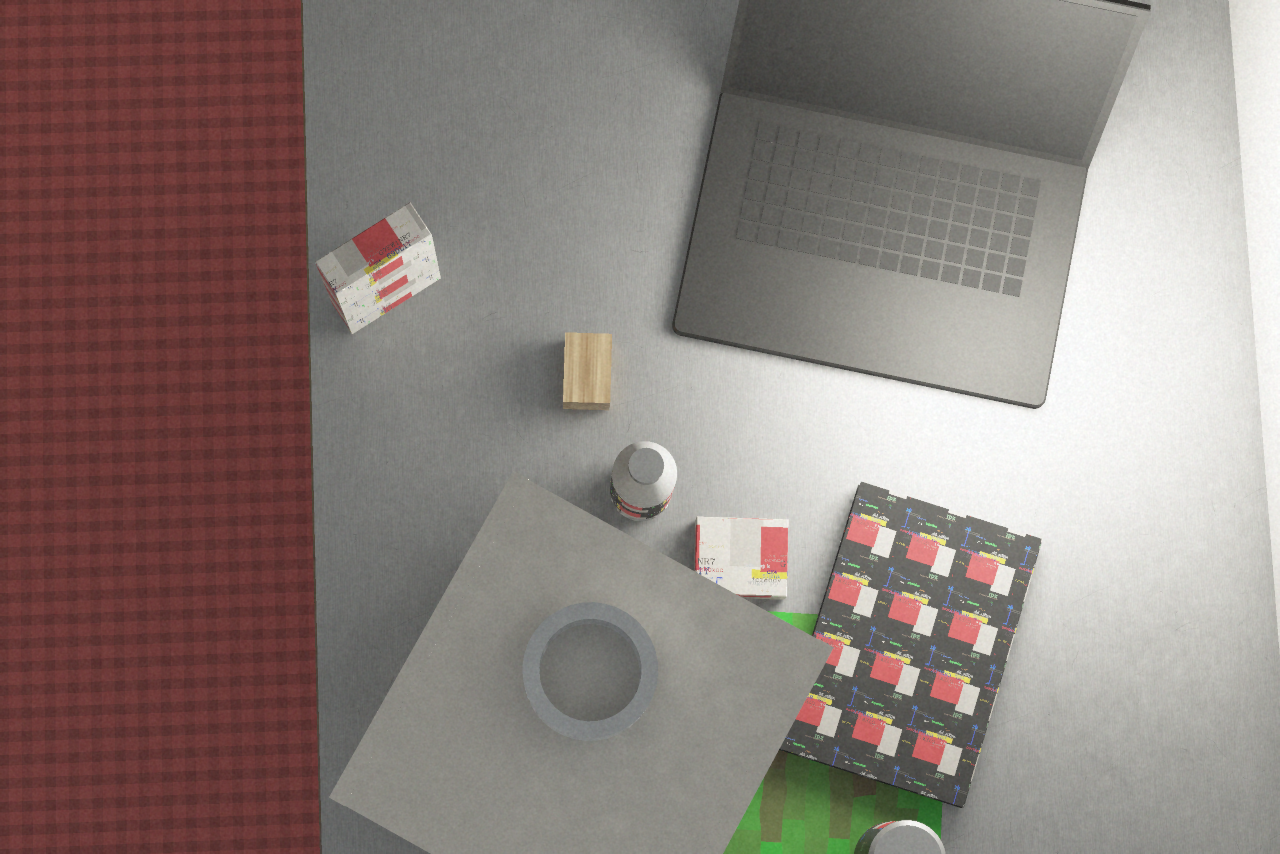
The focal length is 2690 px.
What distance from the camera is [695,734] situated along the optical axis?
203.8 cm

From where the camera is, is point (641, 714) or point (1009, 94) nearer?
point (641, 714)

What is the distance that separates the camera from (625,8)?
2493mm

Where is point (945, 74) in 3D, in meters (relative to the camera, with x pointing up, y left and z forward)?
(0.314, -0.272, 2.401)

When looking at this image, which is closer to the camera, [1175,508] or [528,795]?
[528,795]

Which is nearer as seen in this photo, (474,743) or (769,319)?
(474,743)

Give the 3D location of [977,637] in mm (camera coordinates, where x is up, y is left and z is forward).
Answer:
(-187, -299, 2388)

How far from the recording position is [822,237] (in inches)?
96.54

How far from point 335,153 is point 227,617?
0.834 metres

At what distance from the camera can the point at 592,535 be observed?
81.07 inches

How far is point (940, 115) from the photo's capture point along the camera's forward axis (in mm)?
2445

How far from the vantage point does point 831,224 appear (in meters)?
2.453

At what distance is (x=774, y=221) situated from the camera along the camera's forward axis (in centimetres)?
245.2

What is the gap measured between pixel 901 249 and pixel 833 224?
66 millimetres

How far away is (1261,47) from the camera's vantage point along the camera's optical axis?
7.889 feet

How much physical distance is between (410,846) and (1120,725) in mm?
639

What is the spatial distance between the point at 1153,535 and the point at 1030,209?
31.7cm
